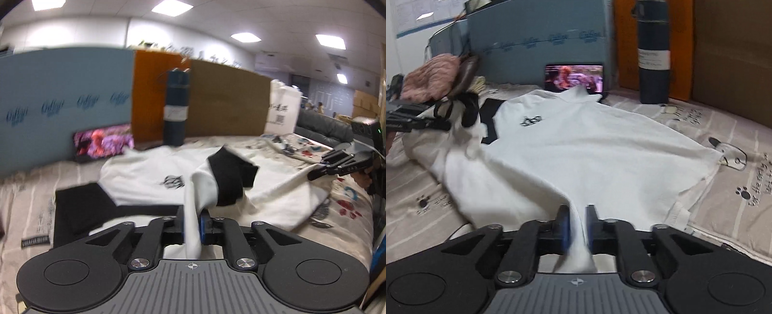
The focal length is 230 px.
Give an estimate of the distance between the blue panel @ (541, 41) and the orange board @ (626, 29). Tell me briefly.
Answer:
Approximately 22cm.
Give an estimate of the distance between the brown cardboard wall @ (758, 60) and the bed @ (751, 185). Tell me briefly.
Answer:
Approximately 29cm.
Give an estimate of the distance between the spot at (654, 40) and the spot at (500, 183). Tell me briefly.
Answer:
Approximately 39cm.
Give an estimate of the distance between the dark blue bottle @ (654, 51) and the phone @ (574, 77). Tell me briefly.
Answer:
Approximately 21cm.
Give an estimate of the distance between the spot at (628, 266) and the spot at (541, 87). Tell me briefly.
Answer:
Approximately 60cm.
Give an estimate of the distance between the spot at (521, 202) and the spot at (582, 166). Tell me briefly.
Answer:
Approximately 7cm.
